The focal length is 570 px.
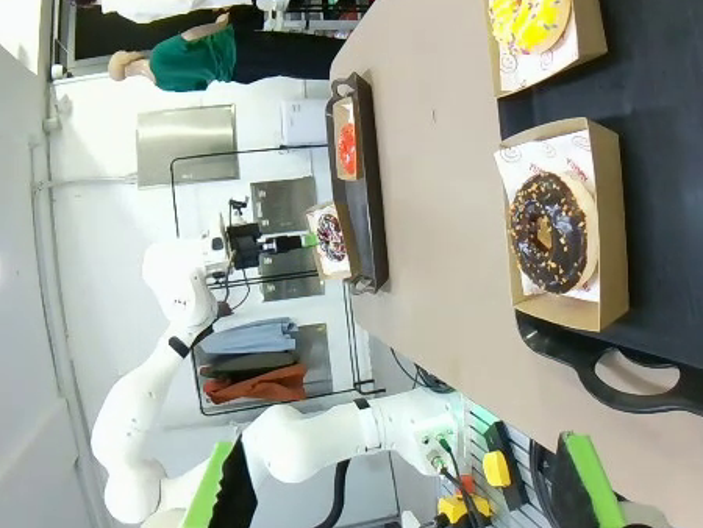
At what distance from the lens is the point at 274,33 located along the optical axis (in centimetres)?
291.4

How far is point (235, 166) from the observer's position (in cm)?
428.0

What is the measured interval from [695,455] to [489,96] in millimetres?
379

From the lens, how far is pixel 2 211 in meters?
3.212

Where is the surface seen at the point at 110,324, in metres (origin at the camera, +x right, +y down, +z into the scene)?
(-1.906, 0.453, 4.184)

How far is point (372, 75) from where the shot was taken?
897mm

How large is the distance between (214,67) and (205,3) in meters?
0.601

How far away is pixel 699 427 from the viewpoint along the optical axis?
0.985ft

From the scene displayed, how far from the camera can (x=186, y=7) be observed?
7.110ft

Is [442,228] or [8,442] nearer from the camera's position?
[442,228]

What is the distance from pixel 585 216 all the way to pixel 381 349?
3.941m

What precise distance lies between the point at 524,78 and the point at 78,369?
4.506m

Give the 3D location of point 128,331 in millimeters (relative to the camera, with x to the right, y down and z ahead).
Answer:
(-1752, 514, 4204)

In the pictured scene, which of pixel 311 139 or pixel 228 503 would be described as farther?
pixel 311 139

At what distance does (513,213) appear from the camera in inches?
17.27

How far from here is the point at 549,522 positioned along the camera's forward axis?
757 mm

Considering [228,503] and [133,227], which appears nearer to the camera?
[228,503]
